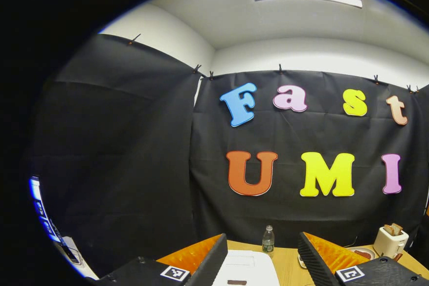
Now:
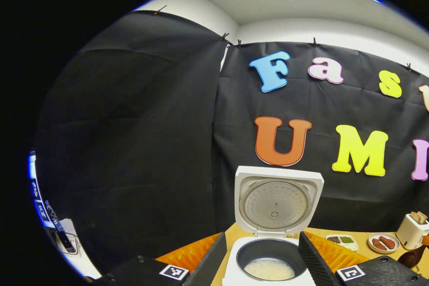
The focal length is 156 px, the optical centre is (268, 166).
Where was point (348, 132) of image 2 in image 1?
[313, 159]
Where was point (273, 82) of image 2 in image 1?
[241, 116]
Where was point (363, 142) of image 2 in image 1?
[329, 166]
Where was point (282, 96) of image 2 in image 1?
[250, 129]
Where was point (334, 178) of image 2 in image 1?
[303, 202]
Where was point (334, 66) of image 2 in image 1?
[298, 93]
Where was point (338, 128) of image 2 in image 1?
[303, 155]
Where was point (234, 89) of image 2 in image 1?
[207, 124]
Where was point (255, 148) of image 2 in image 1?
[228, 180]
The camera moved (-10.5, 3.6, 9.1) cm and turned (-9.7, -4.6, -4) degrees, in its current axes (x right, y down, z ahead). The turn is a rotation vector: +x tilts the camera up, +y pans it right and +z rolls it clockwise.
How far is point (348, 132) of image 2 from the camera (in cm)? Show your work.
Match in image 1: (313, 159)
Lens distortion: too large to triangulate
Estimated depth: about 81.5 cm
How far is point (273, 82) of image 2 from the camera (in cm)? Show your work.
Match in image 1: (241, 116)
Lens distortion: too large to triangulate
Estimated depth: about 86.9 cm
